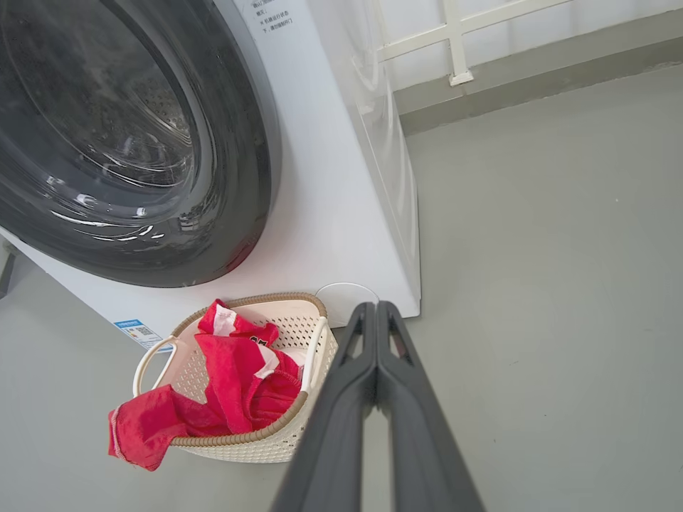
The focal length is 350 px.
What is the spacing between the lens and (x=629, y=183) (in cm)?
68.0

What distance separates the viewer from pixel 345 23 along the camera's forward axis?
0.456 metres

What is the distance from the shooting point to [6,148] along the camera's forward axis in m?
0.493

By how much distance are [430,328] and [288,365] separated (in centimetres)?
25.3

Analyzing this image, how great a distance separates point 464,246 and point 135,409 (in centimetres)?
63.0

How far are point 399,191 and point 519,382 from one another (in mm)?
359

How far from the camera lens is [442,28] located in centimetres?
115.5

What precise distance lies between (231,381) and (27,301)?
1432 millimetres

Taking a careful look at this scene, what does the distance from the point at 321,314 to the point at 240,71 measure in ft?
1.032

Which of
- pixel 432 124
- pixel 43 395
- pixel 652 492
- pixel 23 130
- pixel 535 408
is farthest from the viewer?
pixel 432 124

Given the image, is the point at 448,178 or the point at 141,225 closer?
the point at 141,225

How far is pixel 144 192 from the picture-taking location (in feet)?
1.717

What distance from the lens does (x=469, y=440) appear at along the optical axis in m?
0.438

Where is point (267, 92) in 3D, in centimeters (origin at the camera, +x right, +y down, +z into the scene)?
(-7.4, -16.4, 37.0)

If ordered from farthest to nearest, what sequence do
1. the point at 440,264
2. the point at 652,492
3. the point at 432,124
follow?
the point at 432,124 → the point at 440,264 → the point at 652,492

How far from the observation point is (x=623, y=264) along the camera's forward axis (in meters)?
0.549

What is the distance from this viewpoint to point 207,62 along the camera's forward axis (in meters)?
0.328

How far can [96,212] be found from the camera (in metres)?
0.536

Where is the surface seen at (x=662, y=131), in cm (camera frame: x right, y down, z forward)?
(73.4, -28.8, 76.0)

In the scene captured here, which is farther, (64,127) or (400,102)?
(400,102)

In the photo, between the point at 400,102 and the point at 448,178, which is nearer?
the point at 448,178

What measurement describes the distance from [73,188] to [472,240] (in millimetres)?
698

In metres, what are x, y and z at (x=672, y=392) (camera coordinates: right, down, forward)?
(0.412, 0.169, 0.387)
